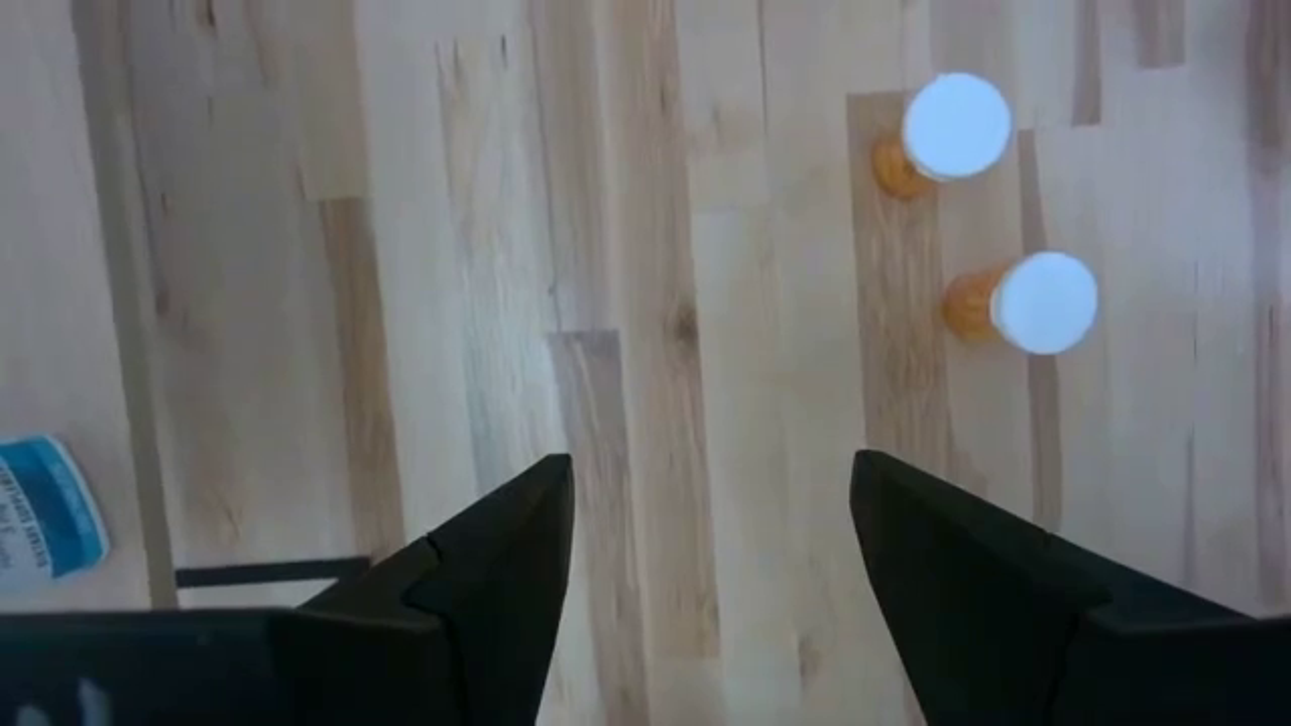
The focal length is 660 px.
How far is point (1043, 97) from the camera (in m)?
0.346
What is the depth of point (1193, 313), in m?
0.351
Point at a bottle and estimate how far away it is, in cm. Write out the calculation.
Position in the image: (51, 523)
Endpoints: (54, 440), (54, 579)
Size in pixels = 579 - 440 = 139 px
Physical size ~ 4.6 cm
Depth = focal length * physical size / size in pixels = 660 * 4.6 / 139 = 21.8 cm
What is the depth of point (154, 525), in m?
0.229
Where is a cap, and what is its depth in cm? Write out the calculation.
Position in the image: (957, 130)
Endpoints: (917, 167), (996, 88)
Size in pixels = sqrt((996 - 917)**2 + (167 - 88)**2) = 112 px
Physical size ~ 4.8 cm
Depth = focal length * physical size / size in pixels = 660 * 4.8 / 112 = 28.3 cm
